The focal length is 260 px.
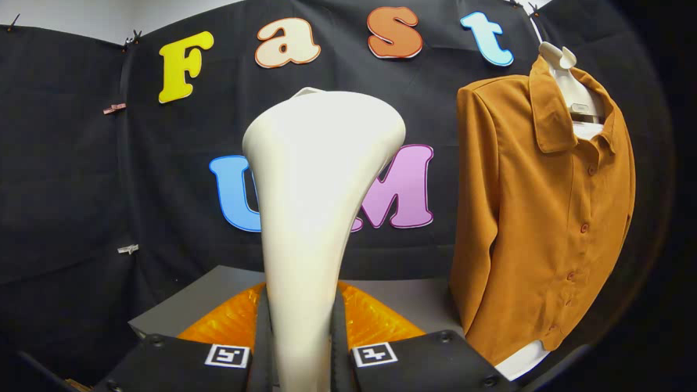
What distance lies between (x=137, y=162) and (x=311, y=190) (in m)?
1.169

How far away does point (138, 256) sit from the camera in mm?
930

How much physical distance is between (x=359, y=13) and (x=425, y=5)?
285 millimetres

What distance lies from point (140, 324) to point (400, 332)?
18.75 inches

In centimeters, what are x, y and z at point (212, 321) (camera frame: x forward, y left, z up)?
(8.9, 5.6, -6.7)

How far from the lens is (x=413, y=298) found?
17.35 inches

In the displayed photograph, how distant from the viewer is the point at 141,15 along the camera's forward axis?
2.156ft

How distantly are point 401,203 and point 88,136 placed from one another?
1.289m

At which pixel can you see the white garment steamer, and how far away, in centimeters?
(316, 194), 12.1 centimeters

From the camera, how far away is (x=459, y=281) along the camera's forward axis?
378 mm

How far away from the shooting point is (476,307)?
1.010ft

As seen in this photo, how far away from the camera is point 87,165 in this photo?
0.628 m

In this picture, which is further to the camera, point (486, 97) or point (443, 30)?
point (443, 30)

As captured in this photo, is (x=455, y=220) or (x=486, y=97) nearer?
(x=486, y=97)

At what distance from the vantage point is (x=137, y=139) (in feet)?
2.666

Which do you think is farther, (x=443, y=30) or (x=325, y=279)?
(x=443, y=30)

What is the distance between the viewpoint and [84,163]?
0.611 m

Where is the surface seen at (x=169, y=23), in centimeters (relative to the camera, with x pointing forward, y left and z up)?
(68.6, 78.3, 90.9)
